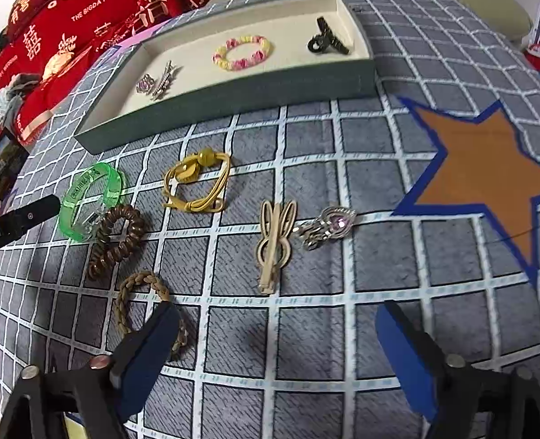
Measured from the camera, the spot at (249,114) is 210mm away.
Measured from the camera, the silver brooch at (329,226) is 146mm away.
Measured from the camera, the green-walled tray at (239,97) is 197mm away.
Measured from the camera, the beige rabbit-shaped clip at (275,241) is 150mm away.
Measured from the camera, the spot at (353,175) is 159mm away.
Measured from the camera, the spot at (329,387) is 110mm away.
